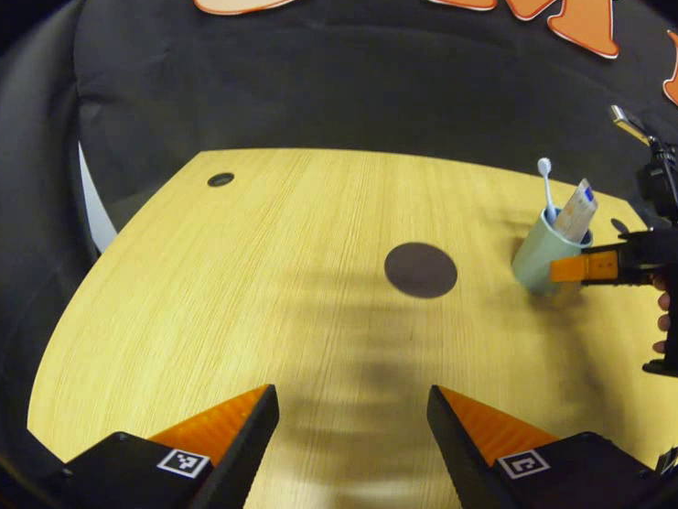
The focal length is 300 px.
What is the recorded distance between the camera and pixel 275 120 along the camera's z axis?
1.393ft

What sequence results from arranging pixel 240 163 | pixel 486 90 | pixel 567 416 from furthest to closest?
1. pixel 240 163
2. pixel 486 90
3. pixel 567 416

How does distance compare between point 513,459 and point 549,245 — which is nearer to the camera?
point 513,459

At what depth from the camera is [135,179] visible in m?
0.524

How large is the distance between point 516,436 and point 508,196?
0.453 m

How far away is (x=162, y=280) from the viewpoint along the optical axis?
31.1 cm

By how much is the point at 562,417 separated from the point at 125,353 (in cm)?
45.8

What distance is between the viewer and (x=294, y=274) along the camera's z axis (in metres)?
0.323

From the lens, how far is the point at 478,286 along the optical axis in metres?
0.308

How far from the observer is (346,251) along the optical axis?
1.146ft

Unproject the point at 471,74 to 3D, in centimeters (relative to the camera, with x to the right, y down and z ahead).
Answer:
(17.7, -28.6, 30.1)

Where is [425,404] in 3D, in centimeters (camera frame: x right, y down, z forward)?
(7.2, 14.5, 21.3)

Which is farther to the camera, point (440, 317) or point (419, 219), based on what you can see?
point (419, 219)

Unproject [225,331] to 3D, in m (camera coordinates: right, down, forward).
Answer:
(-0.113, 0.085, 0.265)

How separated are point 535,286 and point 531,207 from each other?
20.0cm

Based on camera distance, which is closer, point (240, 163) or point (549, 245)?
point (549, 245)

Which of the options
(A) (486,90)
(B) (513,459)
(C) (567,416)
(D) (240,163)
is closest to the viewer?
(B) (513,459)

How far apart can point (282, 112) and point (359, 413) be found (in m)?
0.464

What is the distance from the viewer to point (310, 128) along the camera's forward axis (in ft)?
1.425

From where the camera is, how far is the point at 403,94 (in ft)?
1.163

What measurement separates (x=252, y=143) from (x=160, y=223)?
0.734 feet

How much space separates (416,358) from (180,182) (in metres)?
0.504

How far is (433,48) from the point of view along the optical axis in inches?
11.12
